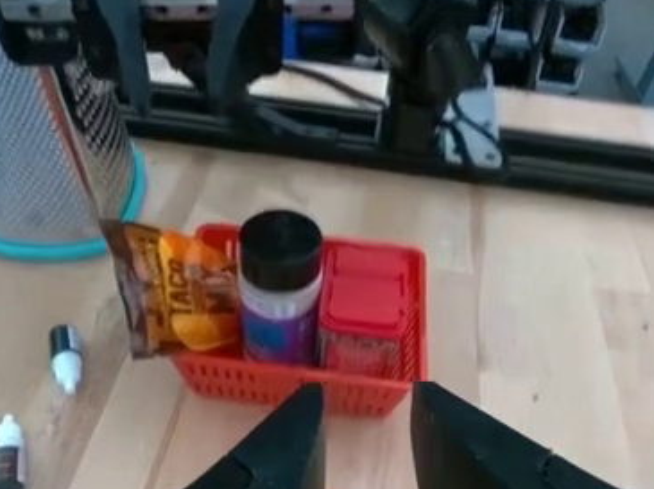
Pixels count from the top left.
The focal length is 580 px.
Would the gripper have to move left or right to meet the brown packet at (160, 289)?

Left

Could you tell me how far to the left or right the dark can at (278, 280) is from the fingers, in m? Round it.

Left: 0.03 m

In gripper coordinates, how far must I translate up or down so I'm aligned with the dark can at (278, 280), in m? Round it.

Down: 0.04 m

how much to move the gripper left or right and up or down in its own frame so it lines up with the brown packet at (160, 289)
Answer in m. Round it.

Left: 0.09 m, down: 0.05 m

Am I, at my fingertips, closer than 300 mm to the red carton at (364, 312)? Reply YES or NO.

YES

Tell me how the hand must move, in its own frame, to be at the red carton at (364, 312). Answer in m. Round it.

Right: 0.02 m, down: 0.06 m, forward: 0.20 m

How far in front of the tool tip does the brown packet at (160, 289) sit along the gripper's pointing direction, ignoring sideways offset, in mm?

205 mm

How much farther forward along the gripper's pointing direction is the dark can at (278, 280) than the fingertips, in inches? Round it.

7 in

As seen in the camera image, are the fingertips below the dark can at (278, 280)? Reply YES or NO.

YES

